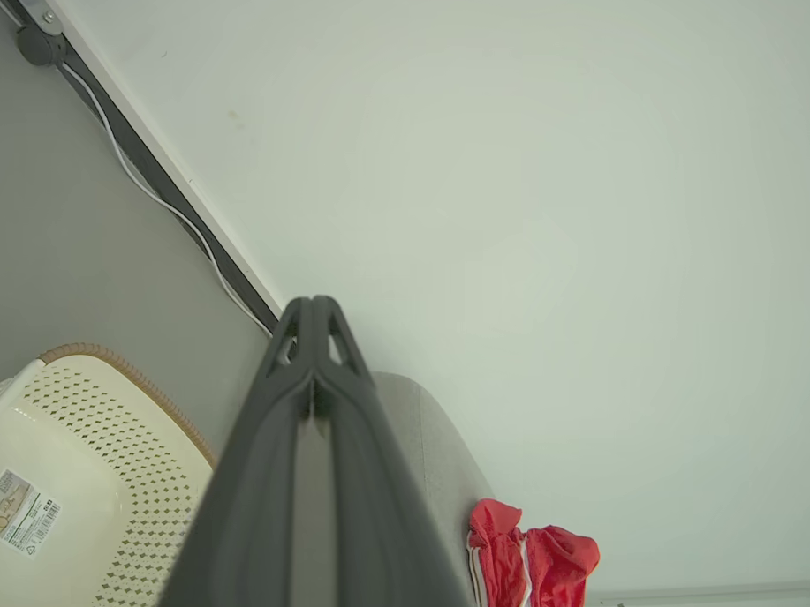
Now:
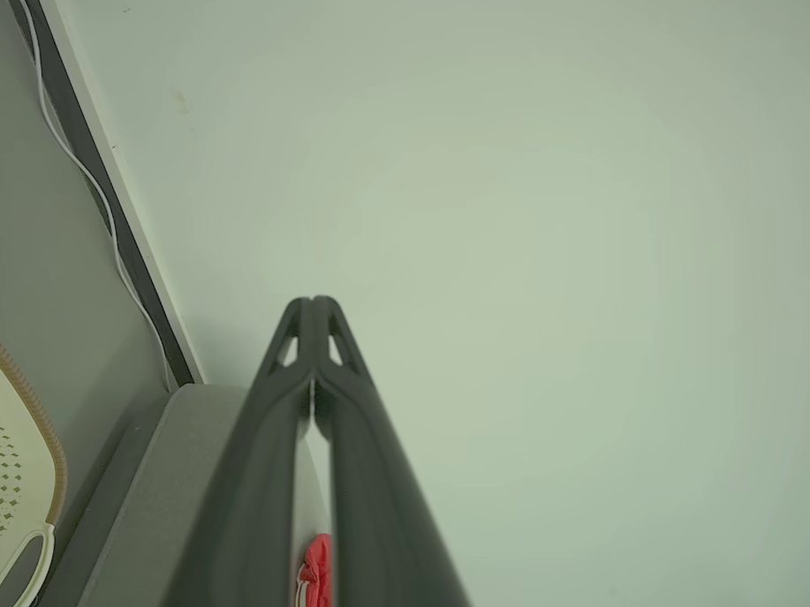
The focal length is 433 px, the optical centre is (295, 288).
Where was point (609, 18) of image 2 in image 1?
out of view
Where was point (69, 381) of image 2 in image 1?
[205, 399]
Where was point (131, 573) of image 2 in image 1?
[303, 560]
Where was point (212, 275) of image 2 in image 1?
[306, 274]
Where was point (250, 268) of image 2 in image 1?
[340, 258]
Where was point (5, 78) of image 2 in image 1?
[88, 149]
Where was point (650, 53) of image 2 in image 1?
out of view
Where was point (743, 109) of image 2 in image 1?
out of view
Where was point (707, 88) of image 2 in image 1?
out of view
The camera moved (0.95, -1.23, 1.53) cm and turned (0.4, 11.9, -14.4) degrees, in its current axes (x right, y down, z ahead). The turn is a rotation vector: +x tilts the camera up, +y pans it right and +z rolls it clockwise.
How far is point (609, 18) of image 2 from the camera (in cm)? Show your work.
In image 1: out of view, so can't triangulate
Depth by eye ≈ 42.4 cm
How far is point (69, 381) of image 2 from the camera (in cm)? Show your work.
In image 1: (205, 399)
Lens distortion: small
Without the rotation = (205, 399) rotated by (-0.4, -11.9, 14.4) degrees = (78, 371)
Shift in y = 371 - 381 = -10 px
Pixels from centre = 371 - 288 = 83 px
Depth = (focal length * move down - pixels from centre * move ahead) / shift = (433 * (-1.23) - 83 * 1.53) / (-10) = (-532.59 - 126.99) / (-10) = -659.58 / (-10) = 66.0 cm
